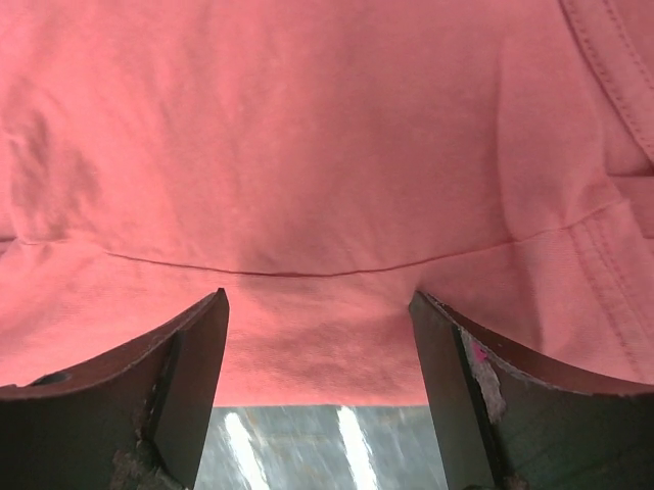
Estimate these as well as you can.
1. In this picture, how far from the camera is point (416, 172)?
0.138 m
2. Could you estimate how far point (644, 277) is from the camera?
0.126 m
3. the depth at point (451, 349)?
0.106 m
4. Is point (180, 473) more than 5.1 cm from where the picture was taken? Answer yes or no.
yes
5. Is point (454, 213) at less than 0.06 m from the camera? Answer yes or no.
no
